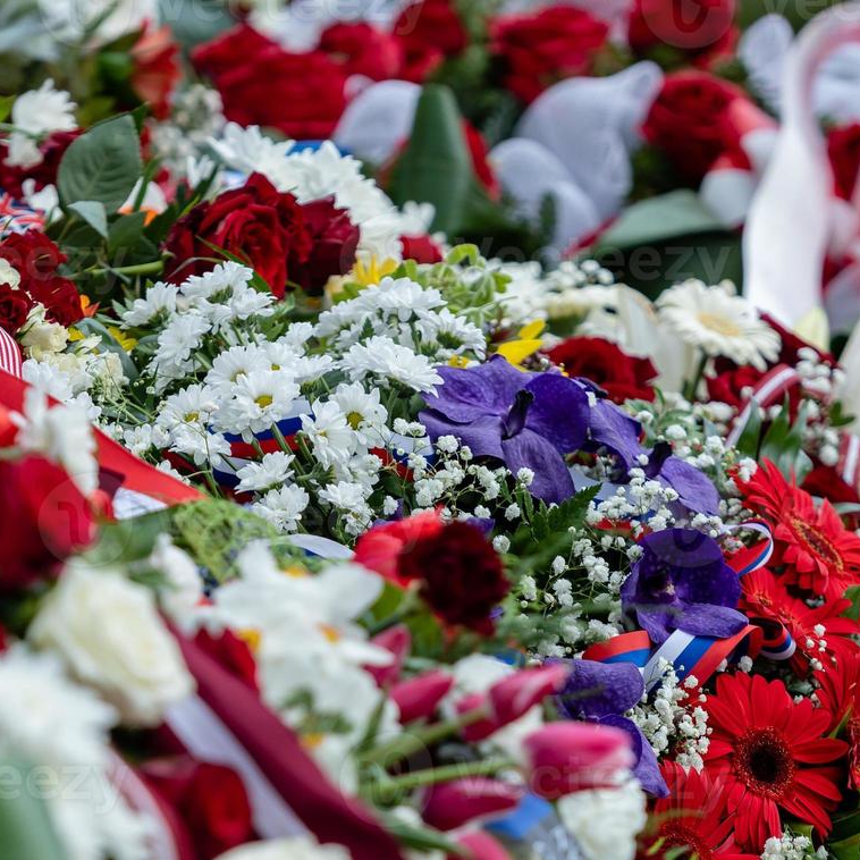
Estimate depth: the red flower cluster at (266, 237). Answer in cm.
113.8
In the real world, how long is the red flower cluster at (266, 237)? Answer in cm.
9.9
